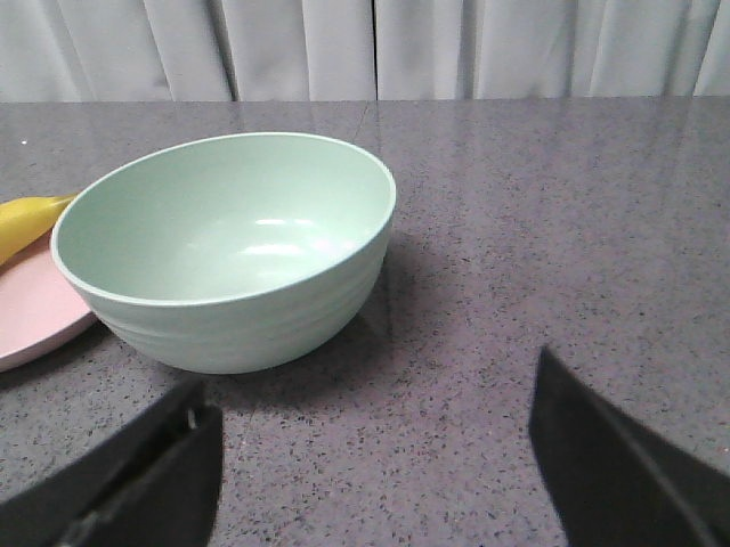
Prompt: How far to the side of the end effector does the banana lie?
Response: 27.4 centimeters left

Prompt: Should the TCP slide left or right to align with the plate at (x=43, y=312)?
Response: left

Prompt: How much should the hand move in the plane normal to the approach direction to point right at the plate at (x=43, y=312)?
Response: 23.3 centimeters left, 10.7 centimeters down

